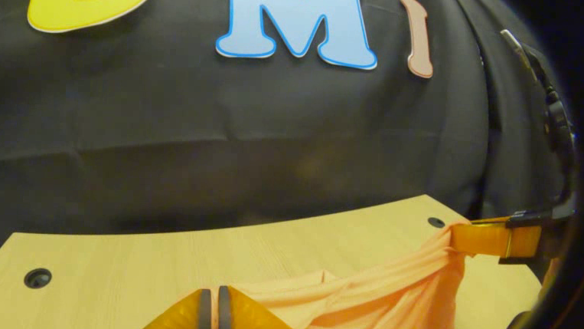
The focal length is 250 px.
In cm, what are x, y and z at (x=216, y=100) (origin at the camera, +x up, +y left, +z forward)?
(14.0, 13.6, 43.7)

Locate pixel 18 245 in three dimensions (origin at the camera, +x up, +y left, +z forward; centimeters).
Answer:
(-18.2, 51.9, 22.5)

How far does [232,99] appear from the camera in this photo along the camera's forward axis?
0.444 meters

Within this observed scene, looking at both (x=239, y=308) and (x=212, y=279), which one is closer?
(x=239, y=308)

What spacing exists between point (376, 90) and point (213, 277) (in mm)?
570

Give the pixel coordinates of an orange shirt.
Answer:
(381,325)

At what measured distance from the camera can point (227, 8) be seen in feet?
1.308

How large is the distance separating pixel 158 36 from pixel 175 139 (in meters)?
0.242

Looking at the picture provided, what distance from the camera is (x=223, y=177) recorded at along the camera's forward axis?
1.562 ft

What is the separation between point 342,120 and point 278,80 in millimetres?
176

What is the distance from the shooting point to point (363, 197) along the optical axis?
0.637 metres

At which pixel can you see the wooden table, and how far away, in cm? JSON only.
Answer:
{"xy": [106, 264], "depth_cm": 28.4}

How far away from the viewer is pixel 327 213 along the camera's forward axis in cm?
60.7

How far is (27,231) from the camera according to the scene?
0.302 metres

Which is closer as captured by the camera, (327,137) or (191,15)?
(191,15)

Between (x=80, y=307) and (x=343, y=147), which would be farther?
(x=343, y=147)

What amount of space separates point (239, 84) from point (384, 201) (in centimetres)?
52.3

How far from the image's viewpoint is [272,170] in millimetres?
512

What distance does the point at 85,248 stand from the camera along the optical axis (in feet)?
0.985
